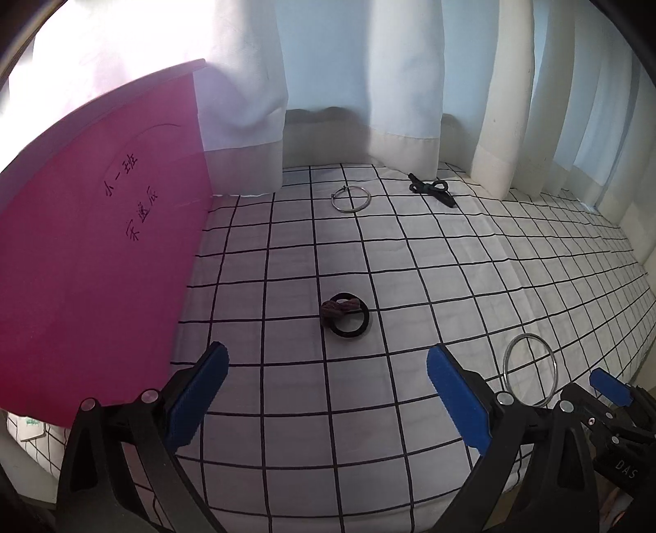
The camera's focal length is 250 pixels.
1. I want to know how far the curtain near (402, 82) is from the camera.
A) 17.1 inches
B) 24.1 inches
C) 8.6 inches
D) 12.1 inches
C
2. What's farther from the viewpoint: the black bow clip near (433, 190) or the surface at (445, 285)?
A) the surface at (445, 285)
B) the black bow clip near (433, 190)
B
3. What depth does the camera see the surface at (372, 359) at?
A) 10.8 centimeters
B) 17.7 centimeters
B
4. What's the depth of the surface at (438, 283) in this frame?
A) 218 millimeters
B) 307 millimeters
A
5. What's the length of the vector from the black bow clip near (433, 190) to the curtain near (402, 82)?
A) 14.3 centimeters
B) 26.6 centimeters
A
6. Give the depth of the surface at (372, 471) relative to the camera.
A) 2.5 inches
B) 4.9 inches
B
